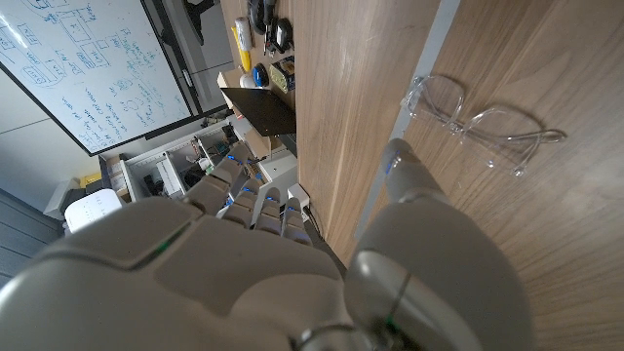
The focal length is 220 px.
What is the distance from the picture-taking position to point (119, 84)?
5.254 ft

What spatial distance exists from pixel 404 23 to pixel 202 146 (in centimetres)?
224.5

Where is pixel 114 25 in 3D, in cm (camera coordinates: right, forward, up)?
(-122.0, 136.5, 90.4)

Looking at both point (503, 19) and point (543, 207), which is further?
point (543, 207)

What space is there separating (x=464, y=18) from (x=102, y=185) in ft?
8.278

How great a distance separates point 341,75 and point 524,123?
24.7cm

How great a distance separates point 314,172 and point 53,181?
8.516 feet

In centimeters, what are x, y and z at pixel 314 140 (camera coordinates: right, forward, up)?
(1.6, 53.9, 9.2)

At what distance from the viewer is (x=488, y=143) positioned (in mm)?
234

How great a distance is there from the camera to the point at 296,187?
756 mm

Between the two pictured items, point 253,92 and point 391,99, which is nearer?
point 391,99

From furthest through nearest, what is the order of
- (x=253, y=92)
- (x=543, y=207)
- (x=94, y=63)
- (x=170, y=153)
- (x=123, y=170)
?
1. (x=170, y=153)
2. (x=123, y=170)
3. (x=94, y=63)
4. (x=253, y=92)
5. (x=543, y=207)

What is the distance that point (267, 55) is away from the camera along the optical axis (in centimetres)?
81.3

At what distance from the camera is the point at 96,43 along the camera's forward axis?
1371 millimetres

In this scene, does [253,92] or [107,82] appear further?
[107,82]

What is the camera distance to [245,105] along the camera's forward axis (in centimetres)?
74.6

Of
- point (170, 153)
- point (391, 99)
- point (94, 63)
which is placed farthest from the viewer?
point (170, 153)

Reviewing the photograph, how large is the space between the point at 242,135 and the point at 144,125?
2.669 feet

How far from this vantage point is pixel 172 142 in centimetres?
218.4

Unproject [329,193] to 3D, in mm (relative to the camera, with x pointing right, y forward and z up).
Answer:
(59, 603, -33)

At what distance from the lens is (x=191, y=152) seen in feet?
7.352

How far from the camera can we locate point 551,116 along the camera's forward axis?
0.612ft

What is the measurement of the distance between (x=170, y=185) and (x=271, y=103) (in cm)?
166.3
